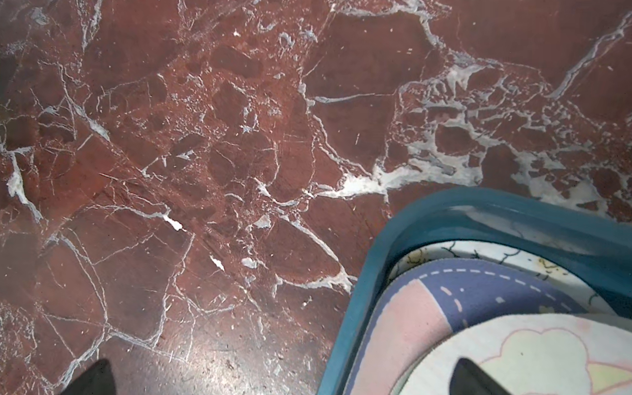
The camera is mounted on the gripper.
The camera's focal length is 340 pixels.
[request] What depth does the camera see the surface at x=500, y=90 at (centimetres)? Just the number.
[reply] 24.6
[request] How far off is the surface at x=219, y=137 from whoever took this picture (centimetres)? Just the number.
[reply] 28.1
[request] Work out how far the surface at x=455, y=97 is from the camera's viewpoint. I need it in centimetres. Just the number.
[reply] 25.1
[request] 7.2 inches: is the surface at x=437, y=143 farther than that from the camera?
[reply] Yes.
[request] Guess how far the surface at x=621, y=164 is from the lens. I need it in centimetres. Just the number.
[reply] 22.8
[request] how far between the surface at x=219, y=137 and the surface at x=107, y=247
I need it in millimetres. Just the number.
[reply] 140
